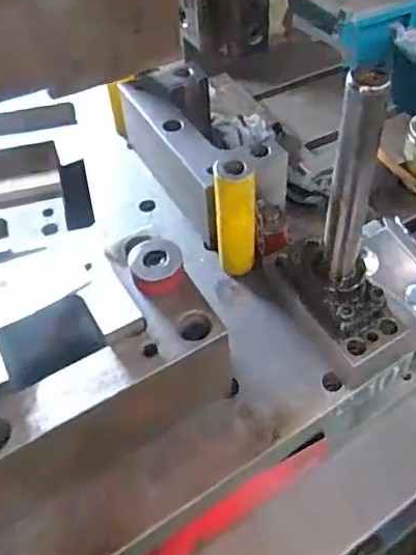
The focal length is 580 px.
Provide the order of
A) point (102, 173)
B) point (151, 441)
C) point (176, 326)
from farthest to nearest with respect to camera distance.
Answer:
1. point (102, 173)
2. point (151, 441)
3. point (176, 326)

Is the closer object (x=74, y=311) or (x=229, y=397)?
(x=74, y=311)

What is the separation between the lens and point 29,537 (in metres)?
0.495

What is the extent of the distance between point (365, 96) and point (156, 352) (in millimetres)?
255

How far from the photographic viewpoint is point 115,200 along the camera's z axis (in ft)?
2.404

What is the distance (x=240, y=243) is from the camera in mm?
608

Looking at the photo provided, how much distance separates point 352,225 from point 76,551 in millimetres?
333

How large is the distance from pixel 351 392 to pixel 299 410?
0.051 m

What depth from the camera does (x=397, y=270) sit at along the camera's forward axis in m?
0.727

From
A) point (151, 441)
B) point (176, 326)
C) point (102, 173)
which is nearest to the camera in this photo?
point (176, 326)

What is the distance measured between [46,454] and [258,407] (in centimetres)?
17.9

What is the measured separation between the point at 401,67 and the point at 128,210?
1778mm

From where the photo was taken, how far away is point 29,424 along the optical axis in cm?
45.0

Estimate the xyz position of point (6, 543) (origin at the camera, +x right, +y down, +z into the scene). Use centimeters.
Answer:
(-14.7, 19.7, 49.6)

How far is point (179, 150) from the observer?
64.3cm

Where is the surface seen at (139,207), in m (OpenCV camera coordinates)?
(-0.080, -0.087, 0.719)

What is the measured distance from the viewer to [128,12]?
0.948 ft

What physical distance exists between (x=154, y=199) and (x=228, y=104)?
0.406 metres

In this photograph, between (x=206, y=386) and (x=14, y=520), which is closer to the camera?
(x=14, y=520)

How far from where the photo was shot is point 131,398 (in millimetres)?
544

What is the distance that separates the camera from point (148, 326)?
1.601ft

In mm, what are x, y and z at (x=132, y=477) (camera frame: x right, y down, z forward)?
(-59, 164, 525)

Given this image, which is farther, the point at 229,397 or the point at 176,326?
the point at 229,397
